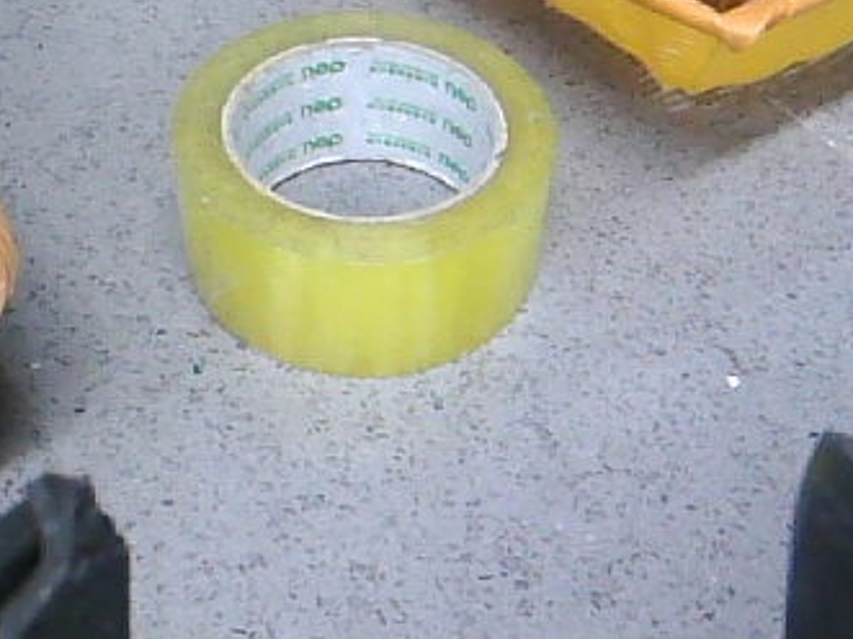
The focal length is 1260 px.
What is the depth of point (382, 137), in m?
0.42
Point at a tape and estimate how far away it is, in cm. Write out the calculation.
Position in the image: (346, 295)
Endpoints: (181, 194), (547, 194)
Apparent size = 547 - 181 = 366 px
Actual size ~ 10.1 cm
Depth = focal length * actual size / apparent size = 1260 * 10.1 / 366 = 34.8 cm
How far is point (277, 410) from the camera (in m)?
0.35
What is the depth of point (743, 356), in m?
0.38
